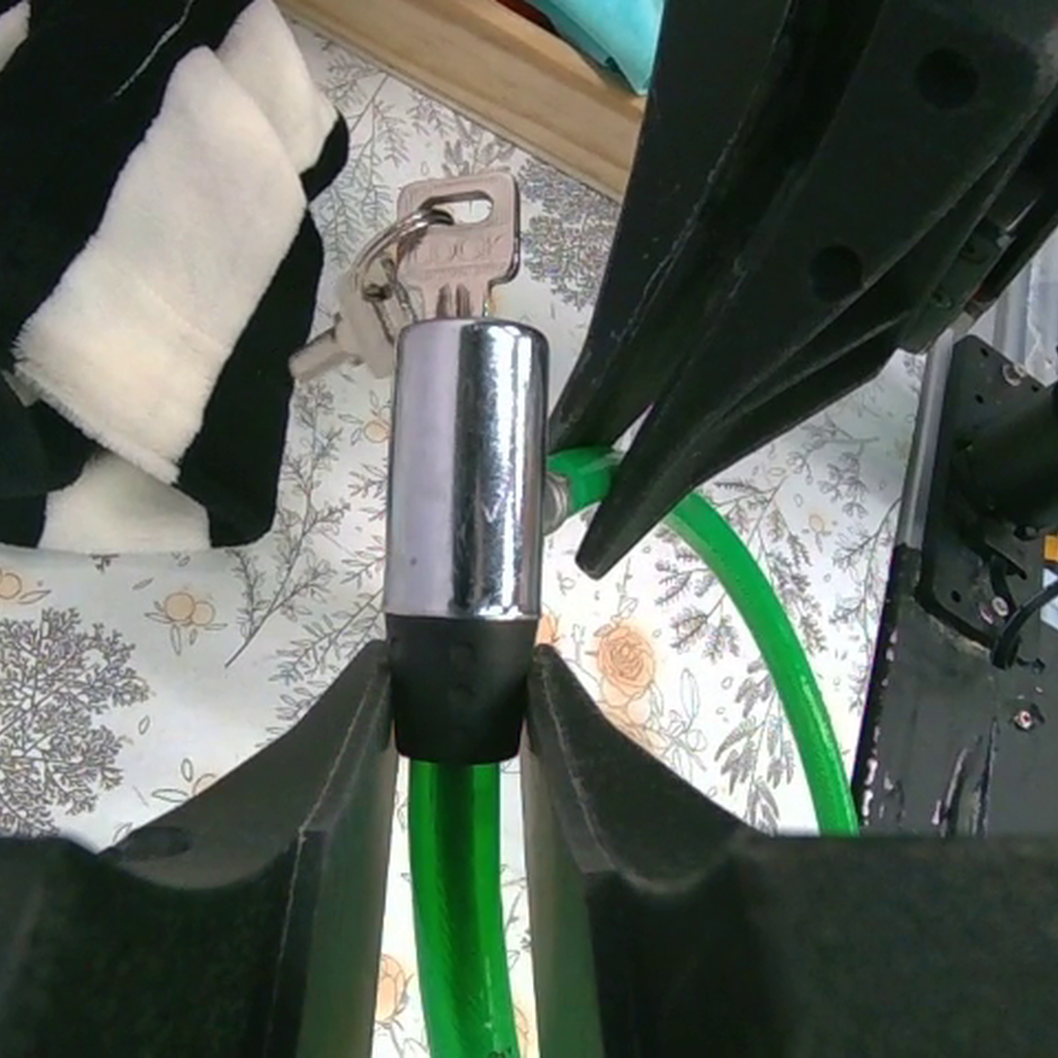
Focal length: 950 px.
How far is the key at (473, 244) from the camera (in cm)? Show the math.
Actual size ≈ 1.5 cm
Edge pixels: (412, 246), (518, 243)
Size in pixels = √((518 − 412)² + (246 − 243)²) = 106 px
Depth = focal length × actual size ÷ size in pixels = 950 × 1.5 ÷ 106 = 13.4 cm
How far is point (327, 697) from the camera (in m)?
0.116
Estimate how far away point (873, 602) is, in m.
0.447
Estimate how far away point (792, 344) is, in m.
0.152
